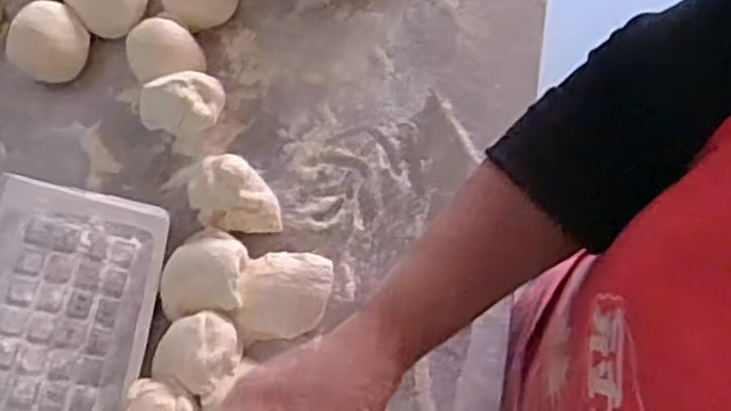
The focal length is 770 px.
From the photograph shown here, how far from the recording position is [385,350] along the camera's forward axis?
0.403 metres

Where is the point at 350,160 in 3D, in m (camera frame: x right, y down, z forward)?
(-0.012, -0.037, 0.636)

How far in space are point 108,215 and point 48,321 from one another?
87 millimetres

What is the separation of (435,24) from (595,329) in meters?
0.374

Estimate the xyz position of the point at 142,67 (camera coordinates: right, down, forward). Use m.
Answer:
(-0.182, -0.112, 0.629)

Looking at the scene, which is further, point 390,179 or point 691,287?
point 390,179

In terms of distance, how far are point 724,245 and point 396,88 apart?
15.83 inches

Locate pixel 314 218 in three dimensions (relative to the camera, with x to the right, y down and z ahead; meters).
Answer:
(-0.041, 0.010, 0.622)

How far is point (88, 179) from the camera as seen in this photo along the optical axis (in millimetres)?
628

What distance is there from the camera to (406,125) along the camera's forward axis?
642 millimetres

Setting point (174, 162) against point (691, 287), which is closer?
point (691, 287)

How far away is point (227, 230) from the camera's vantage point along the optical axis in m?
0.605

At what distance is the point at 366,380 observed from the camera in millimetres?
400

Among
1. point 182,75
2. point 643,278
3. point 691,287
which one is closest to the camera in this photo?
point 691,287

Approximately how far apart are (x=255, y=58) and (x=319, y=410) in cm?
36.4

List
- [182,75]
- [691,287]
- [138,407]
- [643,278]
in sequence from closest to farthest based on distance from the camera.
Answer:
[691,287] → [643,278] → [138,407] → [182,75]

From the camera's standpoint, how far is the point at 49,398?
0.529 meters

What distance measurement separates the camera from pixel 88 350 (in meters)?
0.546

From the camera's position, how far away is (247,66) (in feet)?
2.165

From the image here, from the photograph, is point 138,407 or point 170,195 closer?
point 138,407

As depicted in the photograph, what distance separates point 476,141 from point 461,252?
0.790 ft

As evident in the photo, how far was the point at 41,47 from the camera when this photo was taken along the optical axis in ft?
2.086

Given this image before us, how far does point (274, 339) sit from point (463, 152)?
0.705ft
